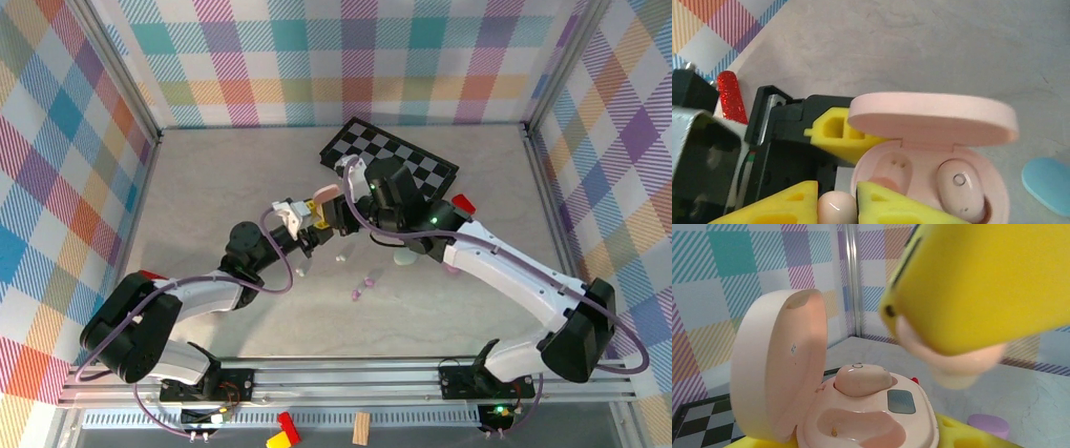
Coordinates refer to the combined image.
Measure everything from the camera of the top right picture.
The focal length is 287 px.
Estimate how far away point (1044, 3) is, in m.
0.39
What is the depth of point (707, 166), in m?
0.10
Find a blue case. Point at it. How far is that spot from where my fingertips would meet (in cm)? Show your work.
Where the fingertips would meet: at (837, 197), depth ≈ 9.3 cm
Blue case: at (1049, 184), depth ≈ 27.4 cm
Forward = object depth − fingertip depth = 27.4 − 9.3 = 18.1 cm
Right of the fingertips ≈ 20.7 cm
Down from the fingertips ≈ 5.7 cm
Total distance = √(forward² + right² + down²) = √(18.1² + 20.7² + 5.7²) = 28.1 cm
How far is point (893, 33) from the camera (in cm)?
47.8
